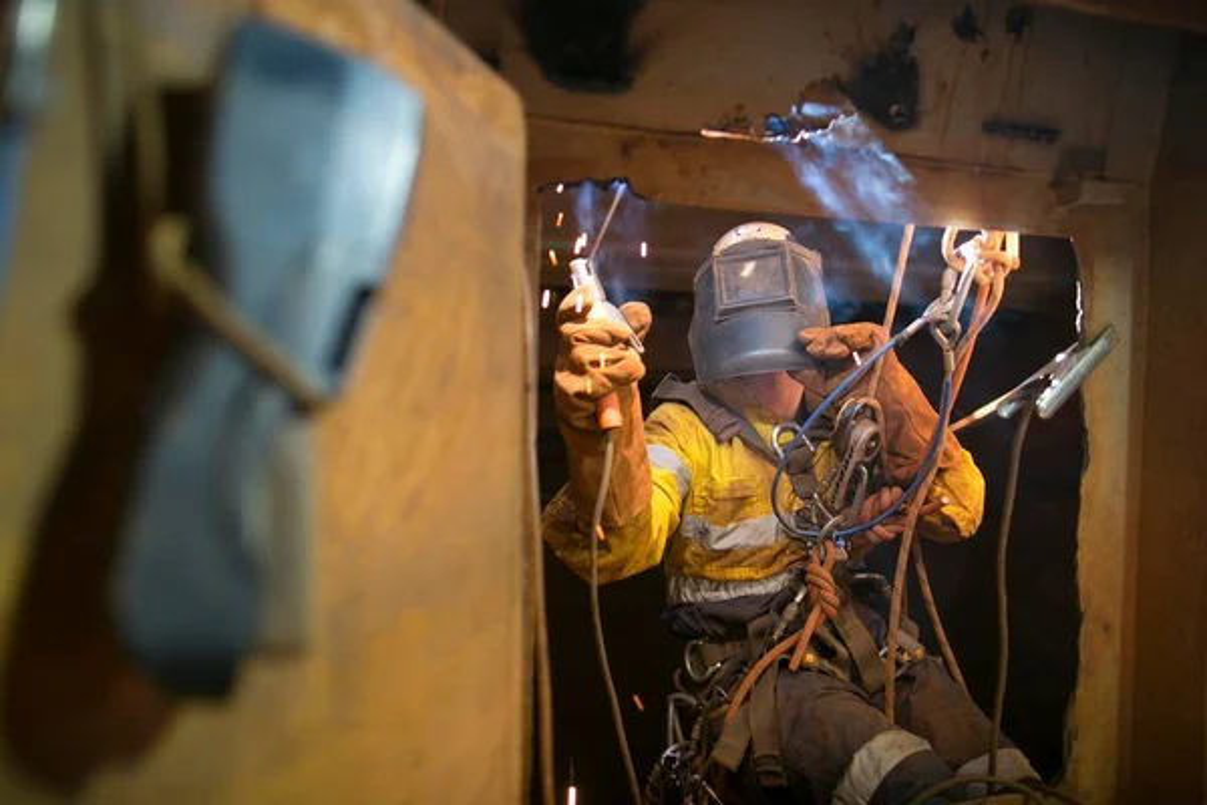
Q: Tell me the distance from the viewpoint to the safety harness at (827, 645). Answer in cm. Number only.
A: 205.5
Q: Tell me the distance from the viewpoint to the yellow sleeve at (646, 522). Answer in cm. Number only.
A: 186.5
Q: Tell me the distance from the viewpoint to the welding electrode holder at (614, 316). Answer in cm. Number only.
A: 161.2
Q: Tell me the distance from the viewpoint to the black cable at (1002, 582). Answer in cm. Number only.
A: 179.2
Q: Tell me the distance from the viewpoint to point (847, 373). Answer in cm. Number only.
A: 212.5
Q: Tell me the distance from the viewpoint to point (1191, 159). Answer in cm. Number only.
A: 170.8
